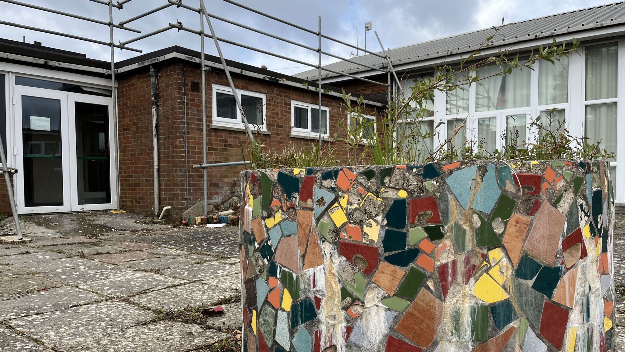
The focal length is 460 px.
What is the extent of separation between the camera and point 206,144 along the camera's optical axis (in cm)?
711

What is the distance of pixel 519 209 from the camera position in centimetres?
133

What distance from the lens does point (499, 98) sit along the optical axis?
10008 mm

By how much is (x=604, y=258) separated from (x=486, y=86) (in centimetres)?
947

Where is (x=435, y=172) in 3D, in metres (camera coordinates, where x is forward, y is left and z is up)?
(1.36, -0.37, 0.01)

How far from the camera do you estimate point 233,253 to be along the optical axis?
4.52 metres

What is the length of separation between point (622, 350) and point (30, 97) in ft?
25.5

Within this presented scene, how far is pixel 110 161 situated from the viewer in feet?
25.9

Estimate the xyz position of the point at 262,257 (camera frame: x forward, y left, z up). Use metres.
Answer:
(1.70, 0.18, -0.30)

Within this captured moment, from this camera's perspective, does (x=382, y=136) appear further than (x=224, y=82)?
No

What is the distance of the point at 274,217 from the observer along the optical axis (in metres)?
1.64

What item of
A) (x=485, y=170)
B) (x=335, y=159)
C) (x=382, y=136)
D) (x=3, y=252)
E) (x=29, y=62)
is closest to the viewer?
(x=485, y=170)

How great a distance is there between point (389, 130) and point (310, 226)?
579 millimetres

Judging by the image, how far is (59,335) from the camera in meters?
2.31

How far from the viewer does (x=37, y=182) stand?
23.2 feet

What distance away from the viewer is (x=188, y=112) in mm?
7129

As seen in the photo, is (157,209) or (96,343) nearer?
(96,343)

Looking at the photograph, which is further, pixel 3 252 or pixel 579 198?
pixel 3 252

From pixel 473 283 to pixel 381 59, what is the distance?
12.7 meters

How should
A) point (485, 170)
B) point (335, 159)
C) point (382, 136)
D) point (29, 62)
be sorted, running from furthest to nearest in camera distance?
point (29, 62), point (335, 159), point (382, 136), point (485, 170)

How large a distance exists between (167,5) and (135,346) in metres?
5.91

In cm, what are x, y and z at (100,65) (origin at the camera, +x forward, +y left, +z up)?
(761, 355, 184)

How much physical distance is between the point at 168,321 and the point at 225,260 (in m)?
1.68
